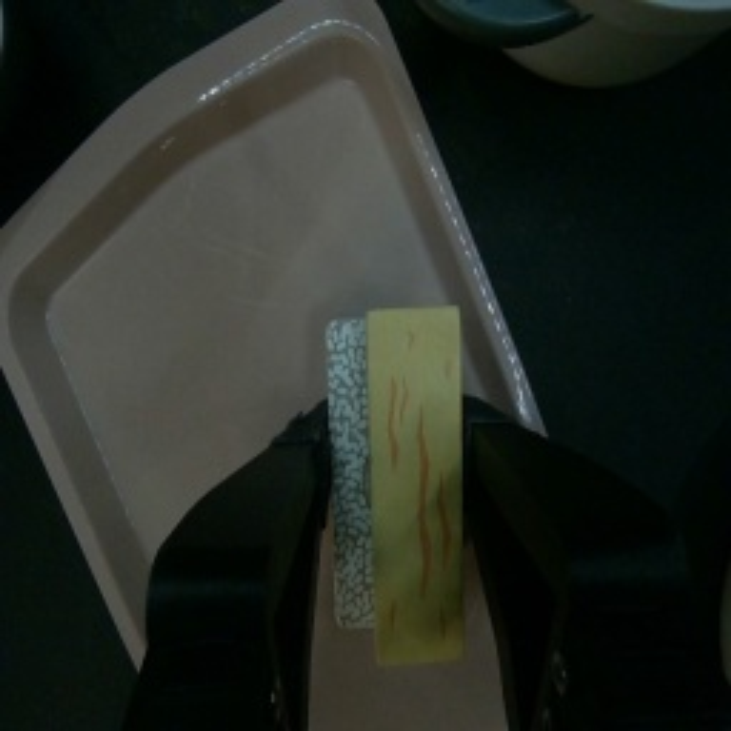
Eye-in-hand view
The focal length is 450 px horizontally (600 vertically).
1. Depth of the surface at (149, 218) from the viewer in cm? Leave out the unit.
15.8
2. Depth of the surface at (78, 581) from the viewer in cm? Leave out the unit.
17.0
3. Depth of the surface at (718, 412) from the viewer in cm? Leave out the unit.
16.0
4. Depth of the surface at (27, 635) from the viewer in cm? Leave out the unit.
17.2
